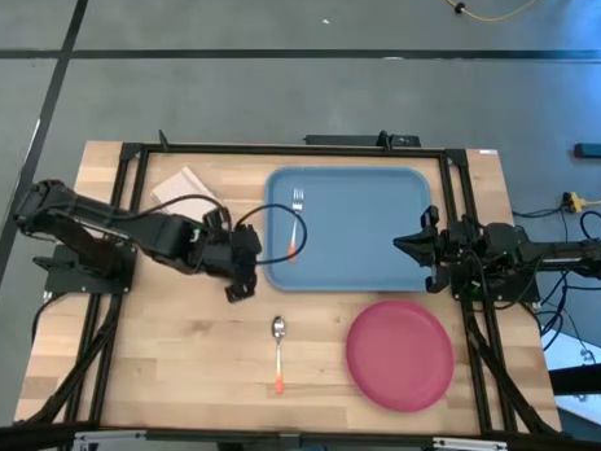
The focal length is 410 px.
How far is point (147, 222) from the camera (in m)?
0.64
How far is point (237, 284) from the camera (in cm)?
76.7
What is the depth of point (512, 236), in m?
0.79
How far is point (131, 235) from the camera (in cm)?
62.9
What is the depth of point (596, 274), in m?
0.90
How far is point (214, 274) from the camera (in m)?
0.66
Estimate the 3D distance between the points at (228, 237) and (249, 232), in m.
0.04
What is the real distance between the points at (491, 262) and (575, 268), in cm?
24.6
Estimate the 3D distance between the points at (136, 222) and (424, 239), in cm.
56.8
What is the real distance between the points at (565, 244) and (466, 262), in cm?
22.3
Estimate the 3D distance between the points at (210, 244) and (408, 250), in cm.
42.3
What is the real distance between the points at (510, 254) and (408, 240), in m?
0.20
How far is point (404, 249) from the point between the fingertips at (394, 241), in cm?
2.6
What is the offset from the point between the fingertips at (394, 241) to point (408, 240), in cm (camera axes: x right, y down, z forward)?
3.0, -0.3, 0.1
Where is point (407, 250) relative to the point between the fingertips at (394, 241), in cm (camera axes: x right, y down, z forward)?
2.6, 1.9, -0.4
